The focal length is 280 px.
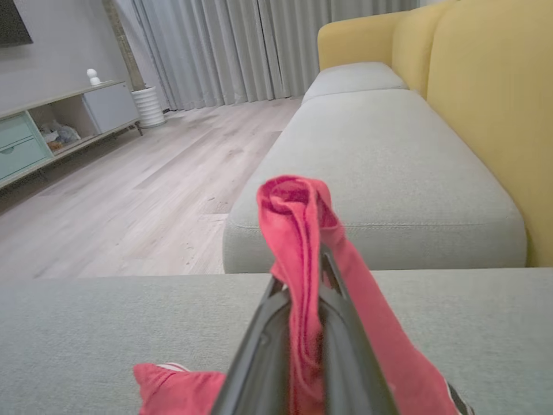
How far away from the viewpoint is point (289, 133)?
0.924 meters

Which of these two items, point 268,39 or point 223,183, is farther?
point 268,39

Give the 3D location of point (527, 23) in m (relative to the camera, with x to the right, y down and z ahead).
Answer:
(0.468, -0.346, 0.495)

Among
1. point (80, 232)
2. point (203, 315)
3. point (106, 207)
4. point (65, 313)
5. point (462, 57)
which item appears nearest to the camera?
point (203, 315)

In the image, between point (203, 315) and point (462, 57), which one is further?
point (462, 57)

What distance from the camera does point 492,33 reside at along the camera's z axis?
0.632 meters

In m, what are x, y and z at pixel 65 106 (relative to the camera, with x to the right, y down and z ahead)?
(-1.612, -0.768, 2.351)

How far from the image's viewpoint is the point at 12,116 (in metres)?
1.839

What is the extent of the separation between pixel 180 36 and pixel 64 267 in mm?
3088

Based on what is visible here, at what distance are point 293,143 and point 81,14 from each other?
2.980 m

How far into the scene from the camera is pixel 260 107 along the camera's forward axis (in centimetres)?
317.7

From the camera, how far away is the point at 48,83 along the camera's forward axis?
2.389m

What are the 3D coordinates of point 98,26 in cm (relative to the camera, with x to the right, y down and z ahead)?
(-165.4, -167.8, 286.0)

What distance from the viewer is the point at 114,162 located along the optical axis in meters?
2.277

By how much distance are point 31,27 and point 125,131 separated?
3.439 feet

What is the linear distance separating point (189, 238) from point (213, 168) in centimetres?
75.2

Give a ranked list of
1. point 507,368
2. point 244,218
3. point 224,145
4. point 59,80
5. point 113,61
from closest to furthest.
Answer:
point 507,368, point 244,218, point 224,145, point 59,80, point 113,61

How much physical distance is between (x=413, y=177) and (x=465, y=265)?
186mm

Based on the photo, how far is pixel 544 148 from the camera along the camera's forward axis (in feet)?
1.397

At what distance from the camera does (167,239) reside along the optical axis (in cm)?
118.6

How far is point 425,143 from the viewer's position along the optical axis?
66.6 centimetres

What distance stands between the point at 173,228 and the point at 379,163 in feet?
3.106

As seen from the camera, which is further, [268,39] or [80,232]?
[268,39]
